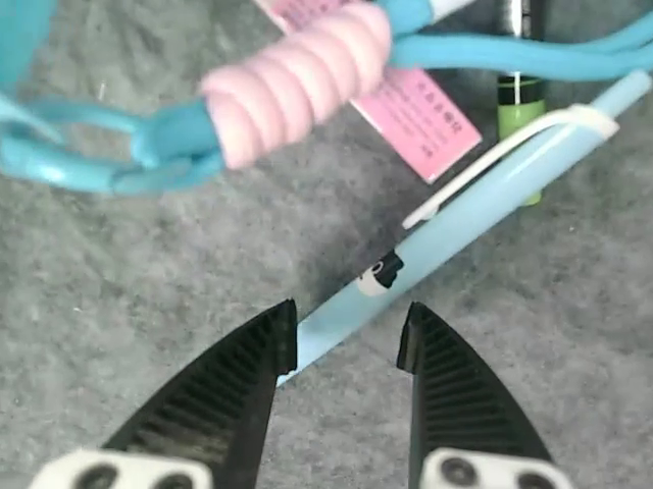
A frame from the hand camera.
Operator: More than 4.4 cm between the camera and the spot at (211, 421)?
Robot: Yes
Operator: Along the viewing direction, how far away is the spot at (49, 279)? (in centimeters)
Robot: It's about 13.7 cm away.
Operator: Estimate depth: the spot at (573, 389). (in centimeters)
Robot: Approximately 14.2 cm.
